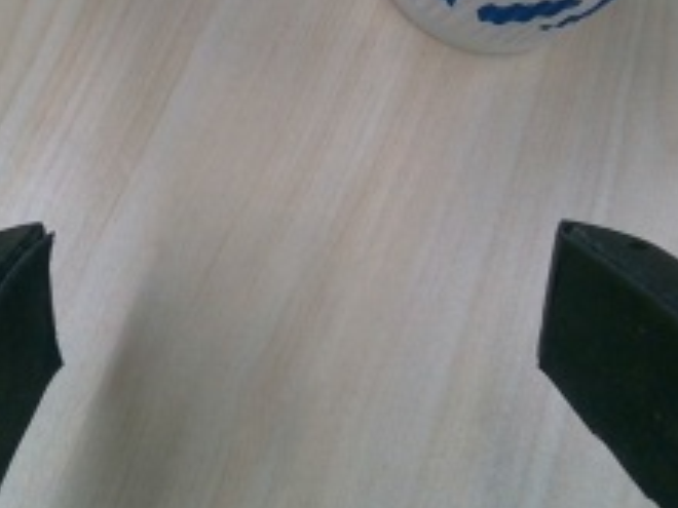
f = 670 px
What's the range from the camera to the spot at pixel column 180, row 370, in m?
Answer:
I'd estimate 0.141m.
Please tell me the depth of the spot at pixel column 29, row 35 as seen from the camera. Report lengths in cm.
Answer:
It's about 14.6cm away.
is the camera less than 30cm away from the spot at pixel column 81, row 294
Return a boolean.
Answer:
True
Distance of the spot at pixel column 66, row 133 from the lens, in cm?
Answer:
Maybe 14.4cm.
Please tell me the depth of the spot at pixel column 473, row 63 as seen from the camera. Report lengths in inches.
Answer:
6.8in or so.
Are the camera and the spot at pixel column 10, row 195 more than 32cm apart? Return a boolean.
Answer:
False
